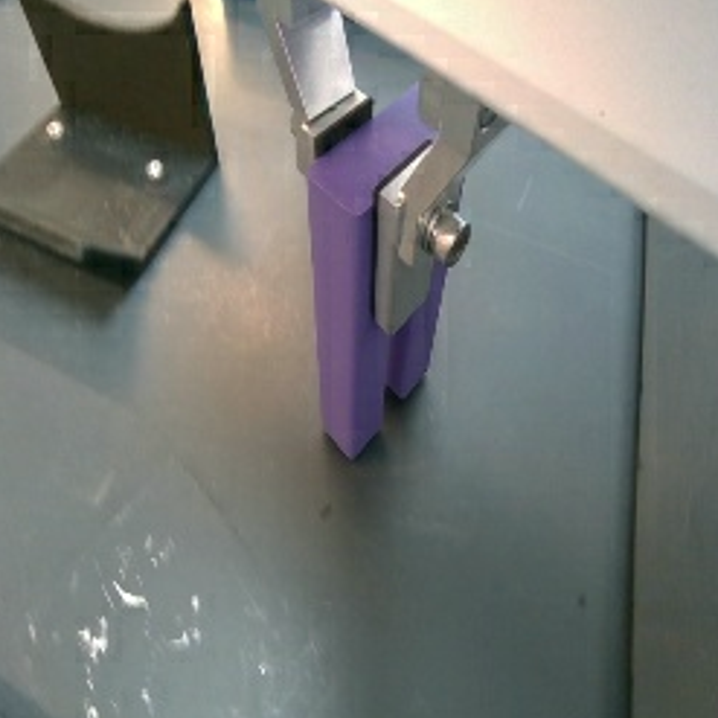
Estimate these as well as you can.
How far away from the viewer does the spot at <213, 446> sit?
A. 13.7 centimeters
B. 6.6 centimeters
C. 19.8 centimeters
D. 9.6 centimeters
C.
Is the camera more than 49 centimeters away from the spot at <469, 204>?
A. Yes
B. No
B.
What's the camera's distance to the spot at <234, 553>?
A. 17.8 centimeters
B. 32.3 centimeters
A.
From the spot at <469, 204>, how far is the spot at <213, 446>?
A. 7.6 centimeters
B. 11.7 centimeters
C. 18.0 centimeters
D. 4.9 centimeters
C.
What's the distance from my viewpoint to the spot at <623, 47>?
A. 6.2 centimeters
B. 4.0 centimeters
A.
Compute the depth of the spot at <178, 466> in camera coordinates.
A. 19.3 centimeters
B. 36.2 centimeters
A.
